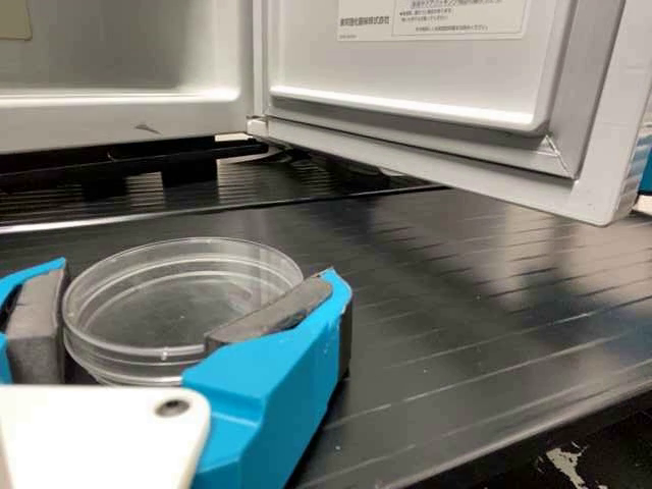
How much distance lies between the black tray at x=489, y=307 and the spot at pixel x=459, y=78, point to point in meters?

0.129 m

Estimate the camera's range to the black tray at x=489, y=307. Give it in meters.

0.222 m

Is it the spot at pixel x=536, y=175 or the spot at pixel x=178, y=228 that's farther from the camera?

the spot at pixel x=178, y=228

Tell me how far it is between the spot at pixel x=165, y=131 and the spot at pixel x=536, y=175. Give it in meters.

0.306 m

